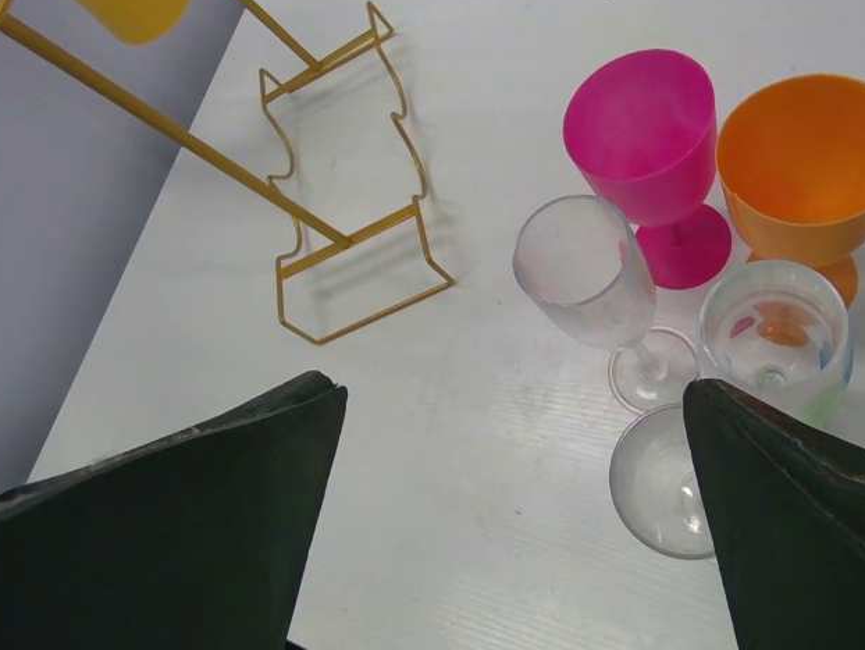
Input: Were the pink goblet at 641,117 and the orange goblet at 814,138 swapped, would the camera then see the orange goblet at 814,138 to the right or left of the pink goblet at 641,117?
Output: left
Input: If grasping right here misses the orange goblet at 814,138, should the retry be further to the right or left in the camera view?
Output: right
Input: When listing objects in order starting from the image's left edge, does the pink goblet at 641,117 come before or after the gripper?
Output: after
